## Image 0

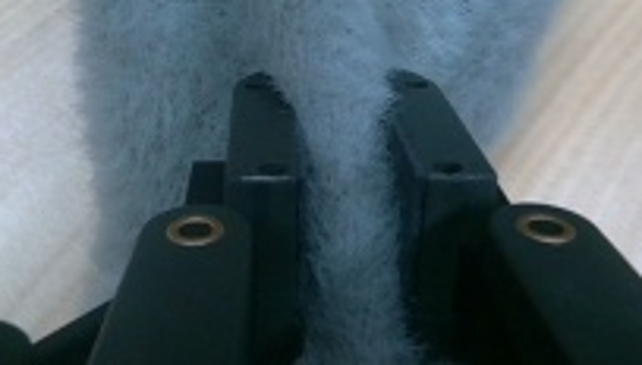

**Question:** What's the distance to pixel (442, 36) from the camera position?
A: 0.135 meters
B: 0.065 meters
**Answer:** A: 0.135 meters

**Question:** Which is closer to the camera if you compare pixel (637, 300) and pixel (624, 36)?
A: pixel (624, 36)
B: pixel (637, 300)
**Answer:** B: pixel (637, 300)

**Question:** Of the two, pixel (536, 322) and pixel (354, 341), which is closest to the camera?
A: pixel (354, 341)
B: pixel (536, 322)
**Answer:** B: pixel (536, 322)

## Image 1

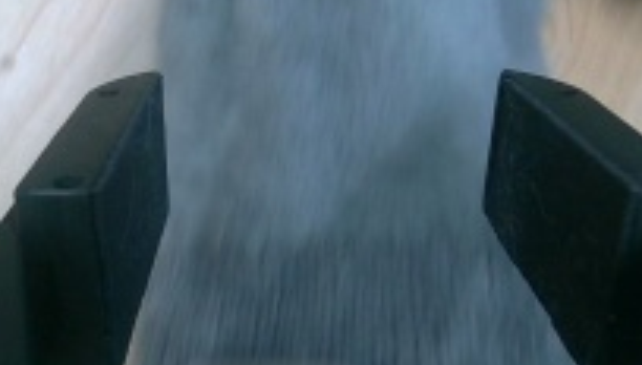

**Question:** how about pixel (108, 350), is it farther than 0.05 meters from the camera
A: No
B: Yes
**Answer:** B: Yes

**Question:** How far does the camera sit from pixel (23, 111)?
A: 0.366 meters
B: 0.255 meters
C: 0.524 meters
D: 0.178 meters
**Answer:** D: 0.178 meters

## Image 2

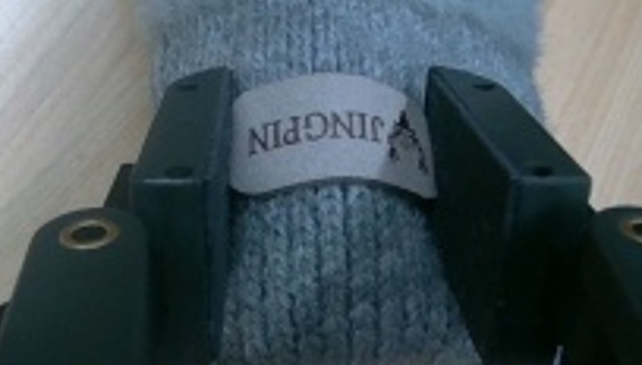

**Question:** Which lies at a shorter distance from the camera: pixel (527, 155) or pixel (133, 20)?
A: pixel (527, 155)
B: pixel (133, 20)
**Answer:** A: pixel (527, 155)

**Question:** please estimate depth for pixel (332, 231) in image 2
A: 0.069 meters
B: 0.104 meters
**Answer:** B: 0.104 meters

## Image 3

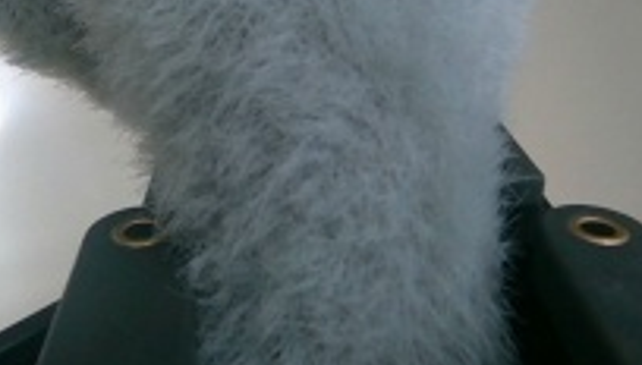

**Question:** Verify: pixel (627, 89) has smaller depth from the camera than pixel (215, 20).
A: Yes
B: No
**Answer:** B: No

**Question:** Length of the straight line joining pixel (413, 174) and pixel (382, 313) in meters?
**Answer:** 0.015 meters.

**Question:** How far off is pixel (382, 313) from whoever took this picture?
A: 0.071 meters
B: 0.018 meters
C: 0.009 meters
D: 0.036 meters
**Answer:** A: 0.071 meters

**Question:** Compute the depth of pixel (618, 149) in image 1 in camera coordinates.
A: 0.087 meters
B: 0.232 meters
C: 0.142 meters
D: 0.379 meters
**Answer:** A: 0.087 meters

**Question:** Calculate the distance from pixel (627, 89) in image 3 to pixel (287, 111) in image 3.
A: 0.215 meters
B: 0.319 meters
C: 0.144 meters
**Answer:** B: 0.319 meters

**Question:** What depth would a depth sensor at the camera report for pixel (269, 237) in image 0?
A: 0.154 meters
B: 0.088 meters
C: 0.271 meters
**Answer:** B: 0.088 meters

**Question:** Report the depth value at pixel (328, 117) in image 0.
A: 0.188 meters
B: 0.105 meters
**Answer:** B: 0.105 meters

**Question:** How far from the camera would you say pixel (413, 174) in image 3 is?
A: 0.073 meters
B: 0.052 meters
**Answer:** A: 0.073 meters

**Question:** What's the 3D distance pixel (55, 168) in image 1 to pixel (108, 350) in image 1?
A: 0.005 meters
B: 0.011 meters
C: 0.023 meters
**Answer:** C: 0.023 meters

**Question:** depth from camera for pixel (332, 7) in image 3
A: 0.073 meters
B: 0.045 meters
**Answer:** A: 0.073 meters

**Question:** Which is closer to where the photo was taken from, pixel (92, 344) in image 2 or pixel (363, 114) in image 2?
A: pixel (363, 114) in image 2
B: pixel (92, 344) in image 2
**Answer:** B: pixel (92, 344) in image 2

